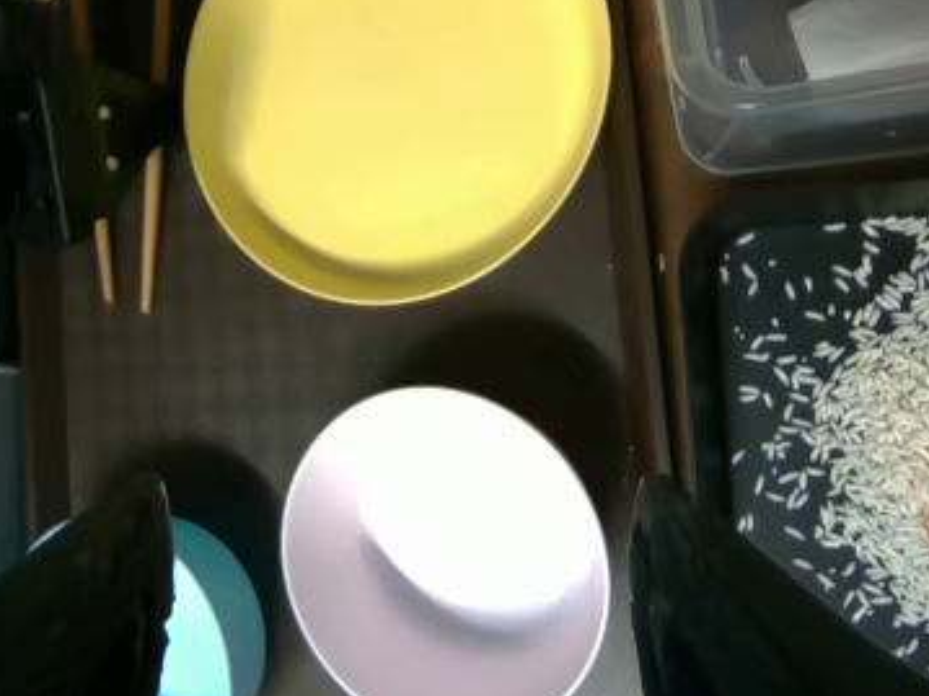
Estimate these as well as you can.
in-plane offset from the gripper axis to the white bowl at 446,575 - Right by 2 cm, down by 18 cm
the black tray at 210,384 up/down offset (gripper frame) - Down by 15 cm
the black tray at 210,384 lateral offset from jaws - Left by 8 cm
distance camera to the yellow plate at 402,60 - 35 cm
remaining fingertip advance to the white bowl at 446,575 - 17 cm
